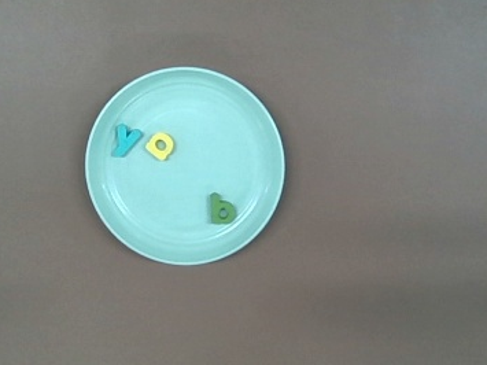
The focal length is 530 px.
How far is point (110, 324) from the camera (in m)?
0.586
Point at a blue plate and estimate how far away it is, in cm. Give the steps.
Location: (183, 158)
Opposite edges: (114, 96), (254, 236)
Span in pixels = √((254 − 114)² + (236 − 96)²) = 198 px
Actual span ≈ 19.7 cm
Distance = focal length × actual span / span in pixels = 530 × 19.7 / 198 = 52.7 cm
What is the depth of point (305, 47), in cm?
53.3
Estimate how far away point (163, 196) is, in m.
0.556
